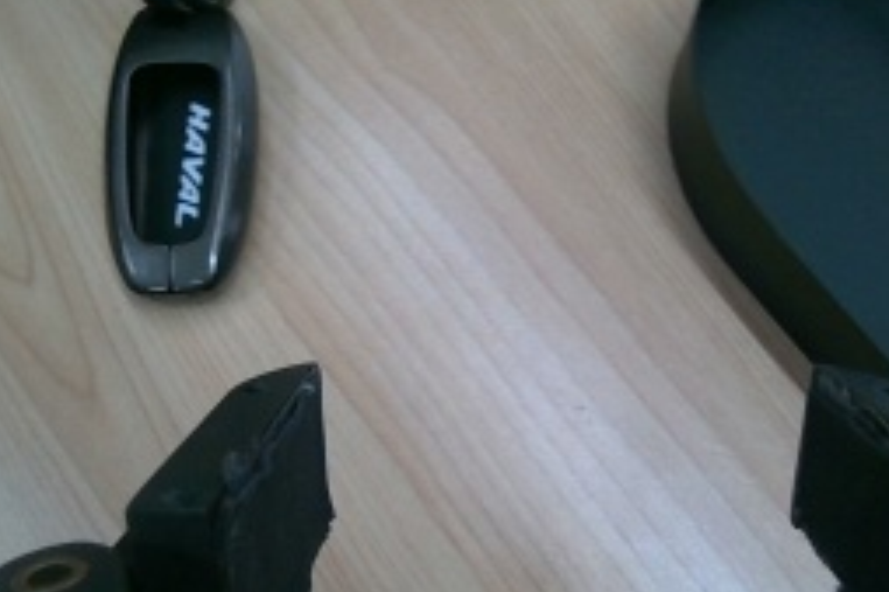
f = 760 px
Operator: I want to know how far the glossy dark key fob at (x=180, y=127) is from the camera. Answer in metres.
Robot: 0.209
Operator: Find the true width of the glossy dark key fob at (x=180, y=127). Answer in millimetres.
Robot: 39
